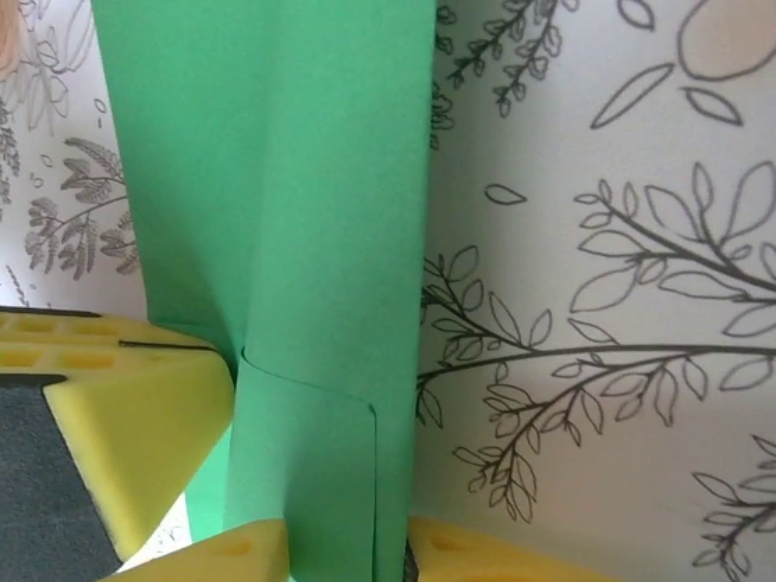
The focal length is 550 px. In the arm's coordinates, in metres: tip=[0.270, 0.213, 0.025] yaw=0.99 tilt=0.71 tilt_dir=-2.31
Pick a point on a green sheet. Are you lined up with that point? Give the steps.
Green sheet: pixel (272, 119)
Spot straight below the gripper: (341, 540)
Error right in the image ≈ -0.016 m
Error up in the image ≈ 0.068 m
Image right, in the arm's axes = (cos(yaw), sin(yaw)) = (cos(0.99), sin(0.99)) = (0.549, 0.836)
Image up, in the arm's axes = (-sin(yaw), cos(yaw)) = (-0.836, 0.549)
Move = error right · image right + error up · image up = -0.016 · (0.549, 0.836) + 0.068 · (-0.836, 0.549) = (-0.066, 0.024) m
Target = tip + move = (0.270, 0.213) + (-0.066, 0.024) = (0.204, 0.237) m
Length of the move = √((-0.066)² + 0.024²) = 0.070 m
Lined up (within 0.02 m)? 0.070 ≥ 0.02, so no
